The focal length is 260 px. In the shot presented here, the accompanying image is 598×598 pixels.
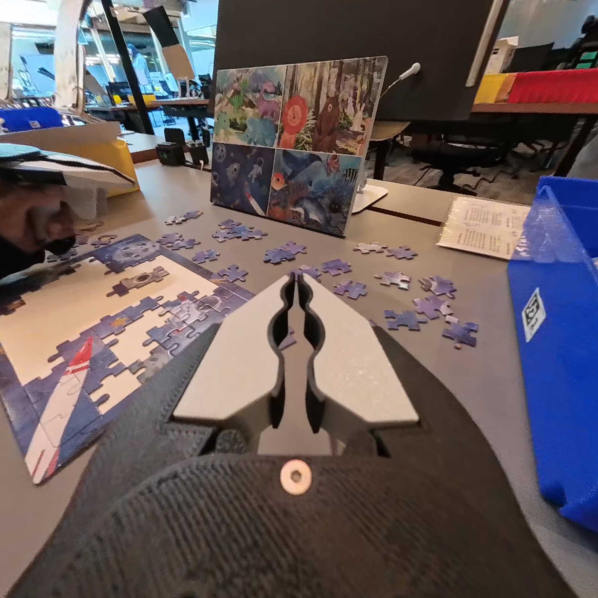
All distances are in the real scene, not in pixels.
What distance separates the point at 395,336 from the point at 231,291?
18.6 cm

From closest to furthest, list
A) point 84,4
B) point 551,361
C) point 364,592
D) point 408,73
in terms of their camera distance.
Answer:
point 364,592 → point 551,361 → point 408,73 → point 84,4

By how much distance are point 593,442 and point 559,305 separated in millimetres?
95

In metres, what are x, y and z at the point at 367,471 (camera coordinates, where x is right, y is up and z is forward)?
(0.013, -0.034, 0.051)

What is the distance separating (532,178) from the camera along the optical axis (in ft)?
8.93

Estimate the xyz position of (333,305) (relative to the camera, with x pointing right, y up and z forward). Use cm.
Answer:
(1.4, -0.3, 10.5)

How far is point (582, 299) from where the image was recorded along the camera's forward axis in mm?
148

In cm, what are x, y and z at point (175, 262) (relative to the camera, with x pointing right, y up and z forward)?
(-17.2, 5.0, 35.9)

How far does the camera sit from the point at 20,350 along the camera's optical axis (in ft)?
0.80

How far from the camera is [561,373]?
0.502 feet

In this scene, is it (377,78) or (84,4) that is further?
(84,4)

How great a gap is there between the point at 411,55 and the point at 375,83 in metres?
0.06

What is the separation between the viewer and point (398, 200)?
513 mm

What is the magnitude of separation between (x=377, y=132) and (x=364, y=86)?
5.9cm

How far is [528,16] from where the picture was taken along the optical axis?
361.5cm

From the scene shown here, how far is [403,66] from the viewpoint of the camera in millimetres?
331

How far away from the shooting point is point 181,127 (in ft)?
15.05

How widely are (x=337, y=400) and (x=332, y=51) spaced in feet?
1.59

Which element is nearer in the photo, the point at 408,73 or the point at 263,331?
the point at 263,331

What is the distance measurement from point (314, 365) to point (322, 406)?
12mm

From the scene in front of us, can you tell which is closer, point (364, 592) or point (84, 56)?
point (364, 592)

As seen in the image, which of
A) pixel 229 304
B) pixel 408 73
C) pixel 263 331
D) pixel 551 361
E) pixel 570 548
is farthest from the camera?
pixel 408 73

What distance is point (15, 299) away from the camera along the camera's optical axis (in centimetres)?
30.5
